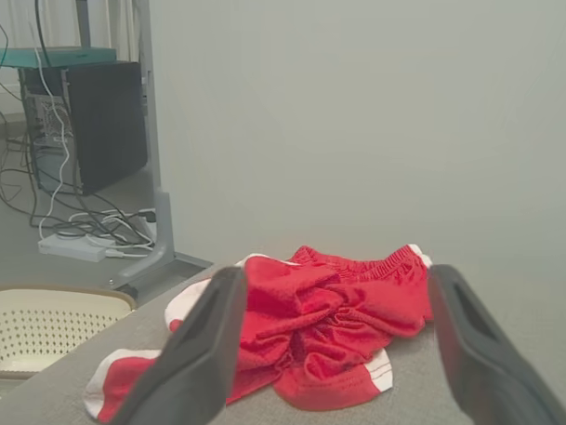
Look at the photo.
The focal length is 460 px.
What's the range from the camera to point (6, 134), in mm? Approx. 2555 mm.
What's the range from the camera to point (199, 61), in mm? Approx. 989 mm.
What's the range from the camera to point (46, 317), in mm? Approx. 893 mm.
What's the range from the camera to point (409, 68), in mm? Approx. 764 mm.
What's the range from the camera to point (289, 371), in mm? Approx. 301 mm.
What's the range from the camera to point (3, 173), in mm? Approx. 2040 mm.
